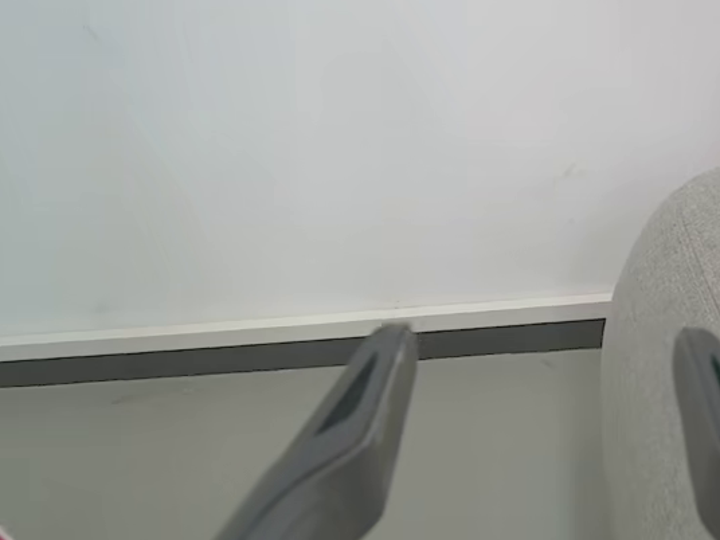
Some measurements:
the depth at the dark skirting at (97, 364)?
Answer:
Approximately 83.3 cm
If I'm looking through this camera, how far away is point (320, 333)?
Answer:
Approximately 74.1 cm
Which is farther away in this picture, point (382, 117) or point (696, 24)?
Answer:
Point (382, 117)
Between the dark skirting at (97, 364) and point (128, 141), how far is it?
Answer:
Approximately 28.9 cm
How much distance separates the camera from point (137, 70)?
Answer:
Approximately 62.7 cm
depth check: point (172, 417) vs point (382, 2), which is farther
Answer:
Point (172, 417)
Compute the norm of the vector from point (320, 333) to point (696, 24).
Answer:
Approximately 48.2 cm
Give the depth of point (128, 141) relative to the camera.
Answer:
Approximately 66.9 cm
